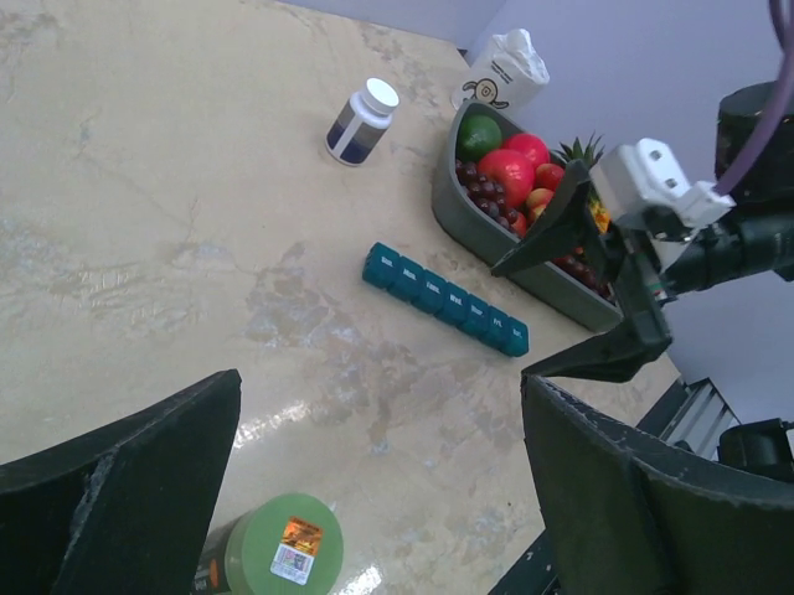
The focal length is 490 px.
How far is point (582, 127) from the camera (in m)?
0.825
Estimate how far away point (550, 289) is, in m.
0.596
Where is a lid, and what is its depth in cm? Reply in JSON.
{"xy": [379, 96], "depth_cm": 48.7}
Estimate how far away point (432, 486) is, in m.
0.400
